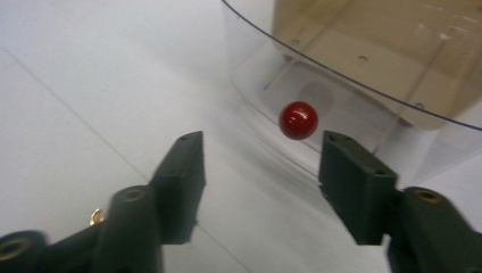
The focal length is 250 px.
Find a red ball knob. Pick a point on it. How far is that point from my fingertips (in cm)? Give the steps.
Where the fingertips would meet: at (260, 150), depth ≈ 11.2 cm
Red ball knob: at (298, 120), depth ≈ 9.2 cm
Ahead = object depth - fingertip depth = 9.2 - 11.2 = -2.0 cm
Right of the fingertips ≈ 1.3 cm
Down from the fingertips ≈ -1.3 cm
Total distance = √(ahead² + right² + down²) = √((-2.0)² + 1.3² + (-1.3)²) = 2.7 cm
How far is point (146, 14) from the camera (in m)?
0.239
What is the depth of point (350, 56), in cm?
17.3
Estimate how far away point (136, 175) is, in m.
0.160
